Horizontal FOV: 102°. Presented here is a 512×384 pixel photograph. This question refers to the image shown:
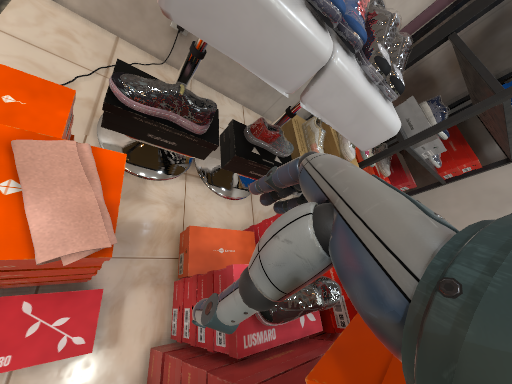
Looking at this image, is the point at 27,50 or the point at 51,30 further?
the point at 51,30

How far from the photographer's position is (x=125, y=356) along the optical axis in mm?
637

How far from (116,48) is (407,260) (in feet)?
4.758

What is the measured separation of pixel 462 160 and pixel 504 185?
0.362 m

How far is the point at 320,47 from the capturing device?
41.5cm

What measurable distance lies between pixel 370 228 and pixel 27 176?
0.436m

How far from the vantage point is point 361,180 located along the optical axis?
8.2 centimetres

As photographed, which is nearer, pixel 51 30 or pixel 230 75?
pixel 51 30

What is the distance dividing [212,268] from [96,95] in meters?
0.882

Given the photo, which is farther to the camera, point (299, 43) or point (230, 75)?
point (230, 75)

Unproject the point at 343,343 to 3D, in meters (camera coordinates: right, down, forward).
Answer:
(0.118, 0.205, 0.282)

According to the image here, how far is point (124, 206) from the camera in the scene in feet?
2.611

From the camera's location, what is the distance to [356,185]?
0.080 metres

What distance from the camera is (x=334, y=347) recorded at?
0.918 feet

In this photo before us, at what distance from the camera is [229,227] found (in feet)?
3.482

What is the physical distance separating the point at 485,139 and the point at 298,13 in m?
2.089

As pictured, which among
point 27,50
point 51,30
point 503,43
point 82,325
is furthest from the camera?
point 503,43

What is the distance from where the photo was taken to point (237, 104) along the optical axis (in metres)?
1.528

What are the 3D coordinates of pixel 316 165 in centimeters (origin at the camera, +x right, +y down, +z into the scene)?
(3.1, -1.3, 10.6)

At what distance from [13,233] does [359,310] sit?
419mm

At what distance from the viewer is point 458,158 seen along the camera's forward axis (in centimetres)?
147.6

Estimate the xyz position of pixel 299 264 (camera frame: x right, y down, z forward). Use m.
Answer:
(0.017, 0.028, 0.081)

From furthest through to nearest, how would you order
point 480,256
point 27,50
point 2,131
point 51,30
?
point 51,30 → point 27,50 → point 2,131 → point 480,256
